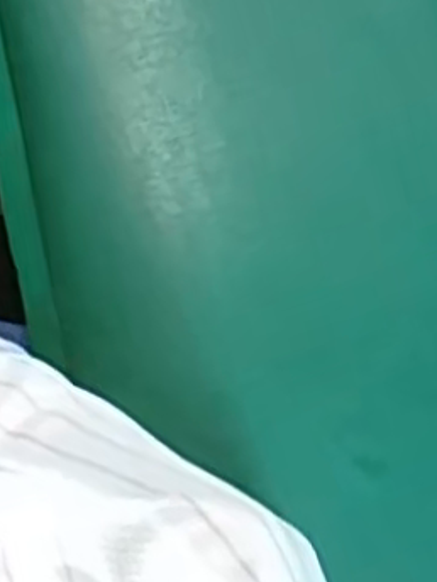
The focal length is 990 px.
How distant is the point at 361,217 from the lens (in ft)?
0.980

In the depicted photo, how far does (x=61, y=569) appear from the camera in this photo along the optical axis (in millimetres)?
201

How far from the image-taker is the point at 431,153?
30.4 cm

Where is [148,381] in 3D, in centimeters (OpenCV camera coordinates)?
(-2.0, 2.5, 29.1)

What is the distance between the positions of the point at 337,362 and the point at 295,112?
0.262 ft

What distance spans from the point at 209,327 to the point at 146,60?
9.0 cm

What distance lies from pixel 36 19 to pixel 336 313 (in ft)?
0.452

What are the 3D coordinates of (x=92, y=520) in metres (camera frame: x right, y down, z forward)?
(-0.025, 0.044, 0.206)

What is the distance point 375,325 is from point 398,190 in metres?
0.043

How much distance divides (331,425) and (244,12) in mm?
136

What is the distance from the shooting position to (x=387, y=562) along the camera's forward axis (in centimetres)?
27.9

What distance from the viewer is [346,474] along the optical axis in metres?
0.284

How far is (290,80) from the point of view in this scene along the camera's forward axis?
0.313 metres

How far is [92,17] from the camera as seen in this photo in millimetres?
319

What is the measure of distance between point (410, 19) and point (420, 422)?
130 millimetres

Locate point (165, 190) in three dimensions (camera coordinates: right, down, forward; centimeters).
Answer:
(-1.6, -3.1, 30.4)

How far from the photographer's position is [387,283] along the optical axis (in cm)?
29.4

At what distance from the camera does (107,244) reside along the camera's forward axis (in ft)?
0.994
